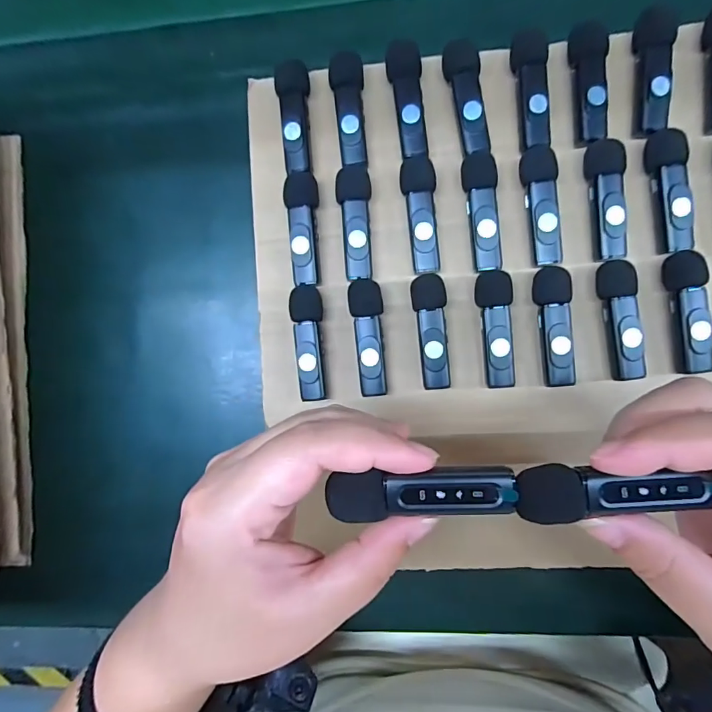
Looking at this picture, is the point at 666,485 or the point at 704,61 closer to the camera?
the point at 666,485

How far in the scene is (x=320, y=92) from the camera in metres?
0.264

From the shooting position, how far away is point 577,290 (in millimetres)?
256

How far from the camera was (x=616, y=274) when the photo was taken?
0.802 feet

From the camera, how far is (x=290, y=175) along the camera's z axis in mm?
261

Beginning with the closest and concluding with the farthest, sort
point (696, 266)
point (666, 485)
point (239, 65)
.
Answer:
point (666, 485), point (696, 266), point (239, 65)

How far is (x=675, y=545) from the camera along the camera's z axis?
0.148 meters

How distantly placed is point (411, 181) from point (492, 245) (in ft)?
0.190

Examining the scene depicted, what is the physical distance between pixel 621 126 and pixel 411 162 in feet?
0.391

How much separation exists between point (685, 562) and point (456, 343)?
0.147 m

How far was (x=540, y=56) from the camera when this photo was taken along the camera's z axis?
248 mm

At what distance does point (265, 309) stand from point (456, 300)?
0.372ft

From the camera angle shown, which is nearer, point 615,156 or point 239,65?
point 615,156

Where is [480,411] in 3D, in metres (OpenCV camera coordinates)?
(0.069, 0.031, 0.249)

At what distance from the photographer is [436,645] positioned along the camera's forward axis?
11.71 inches

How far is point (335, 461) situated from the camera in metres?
0.146

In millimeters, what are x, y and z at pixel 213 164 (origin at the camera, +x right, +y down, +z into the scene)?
(-98, -131, 310)

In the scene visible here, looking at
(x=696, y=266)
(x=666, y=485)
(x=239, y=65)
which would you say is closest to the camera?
(x=666, y=485)

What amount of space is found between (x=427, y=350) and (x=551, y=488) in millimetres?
110

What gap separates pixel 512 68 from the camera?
0.255m

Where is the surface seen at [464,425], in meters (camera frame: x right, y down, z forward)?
(0.060, 0.038, 0.248)

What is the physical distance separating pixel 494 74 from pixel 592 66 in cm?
5.1

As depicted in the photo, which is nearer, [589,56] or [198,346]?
[589,56]
